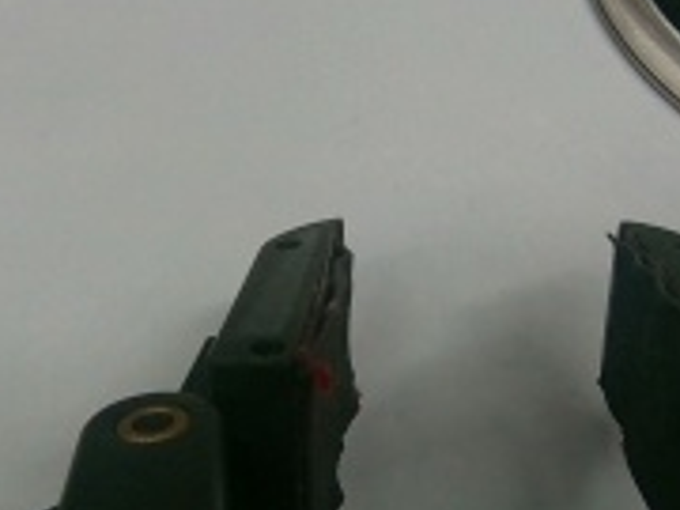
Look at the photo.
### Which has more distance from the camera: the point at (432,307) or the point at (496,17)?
I think the point at (496,17).

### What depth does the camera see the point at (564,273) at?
Maybe 123 millimetres.

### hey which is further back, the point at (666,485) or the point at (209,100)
The point at (209,100) is the more distant one.

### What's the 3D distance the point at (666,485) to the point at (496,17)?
Just about 106 millimetres.

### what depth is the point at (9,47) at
About 166 millimetres.

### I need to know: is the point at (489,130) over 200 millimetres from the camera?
Nope.

